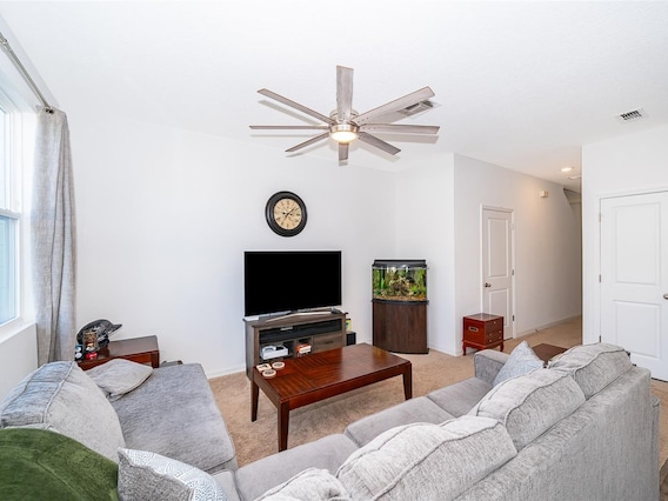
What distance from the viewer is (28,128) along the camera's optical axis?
2.35m

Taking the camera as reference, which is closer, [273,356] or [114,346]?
[114,346]

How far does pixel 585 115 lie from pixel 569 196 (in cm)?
458

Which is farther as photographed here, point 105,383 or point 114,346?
point 114,346

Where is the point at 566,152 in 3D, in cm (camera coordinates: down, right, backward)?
(-125, 296, -402)

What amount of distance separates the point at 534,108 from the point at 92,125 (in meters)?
4.00

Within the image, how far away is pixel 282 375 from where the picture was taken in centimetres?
236

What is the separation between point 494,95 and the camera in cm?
259

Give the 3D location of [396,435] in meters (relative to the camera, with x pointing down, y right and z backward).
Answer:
(0.52, 0.18, -0.88)

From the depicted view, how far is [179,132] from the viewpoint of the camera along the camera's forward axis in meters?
3.26

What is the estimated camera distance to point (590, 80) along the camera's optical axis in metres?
2.35

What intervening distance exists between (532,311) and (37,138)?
633 centimetres

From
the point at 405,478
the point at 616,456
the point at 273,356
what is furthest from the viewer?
the point at 273,356

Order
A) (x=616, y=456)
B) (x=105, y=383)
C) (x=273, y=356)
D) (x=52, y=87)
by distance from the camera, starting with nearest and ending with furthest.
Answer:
1. (x=616, y=456)
2. (x=105, y=383)
3. (x=52, y=87)
4. (x=273, y=356)

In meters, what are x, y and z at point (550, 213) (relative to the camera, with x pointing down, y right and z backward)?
(-0.65, 3.83, -5.56)

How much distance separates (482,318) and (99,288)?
4.26m

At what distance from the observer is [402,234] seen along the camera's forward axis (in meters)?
4.84

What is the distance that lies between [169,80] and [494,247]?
439cm

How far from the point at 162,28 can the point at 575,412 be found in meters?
2.72

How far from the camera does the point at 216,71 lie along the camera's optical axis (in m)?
2.23

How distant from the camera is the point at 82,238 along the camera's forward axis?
2.83 m

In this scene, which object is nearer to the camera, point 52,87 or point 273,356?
point 52,87

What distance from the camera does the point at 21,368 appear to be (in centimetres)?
197
